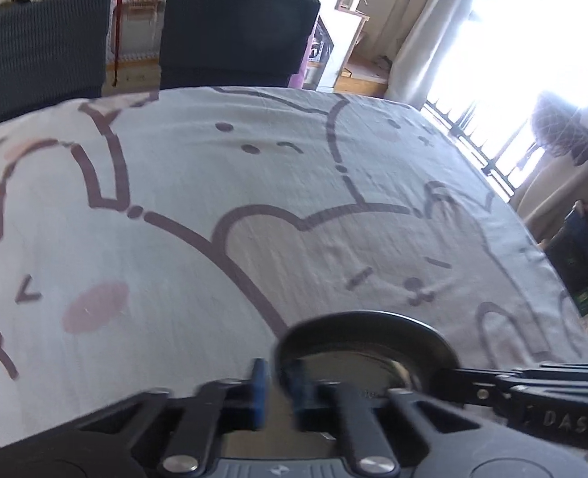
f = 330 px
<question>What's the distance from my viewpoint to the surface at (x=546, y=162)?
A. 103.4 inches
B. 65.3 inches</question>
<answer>B. 65.3 inches</answer>
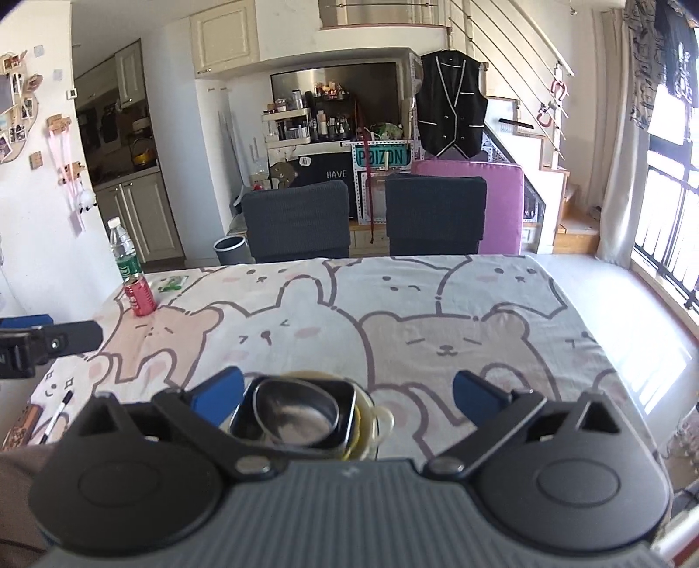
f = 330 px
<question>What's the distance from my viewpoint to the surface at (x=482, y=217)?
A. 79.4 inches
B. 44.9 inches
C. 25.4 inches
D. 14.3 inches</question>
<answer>B. 44.9 inches</answer>
